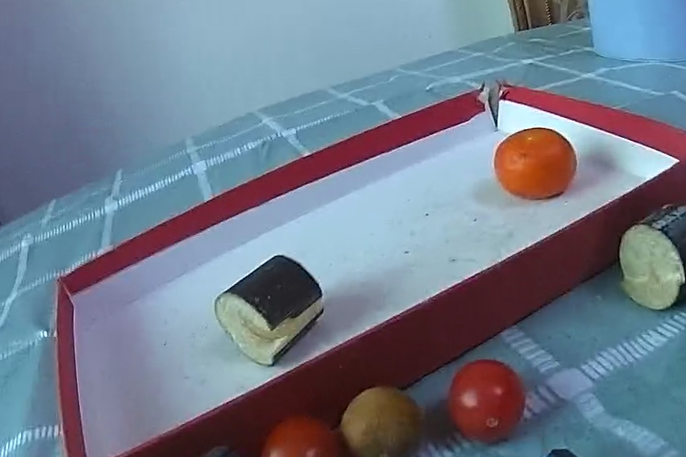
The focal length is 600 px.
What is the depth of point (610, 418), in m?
0.184
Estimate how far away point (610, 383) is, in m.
0.199
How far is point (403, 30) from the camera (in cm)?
111.3
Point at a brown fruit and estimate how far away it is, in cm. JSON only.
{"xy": [382, 428], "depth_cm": 18.3}
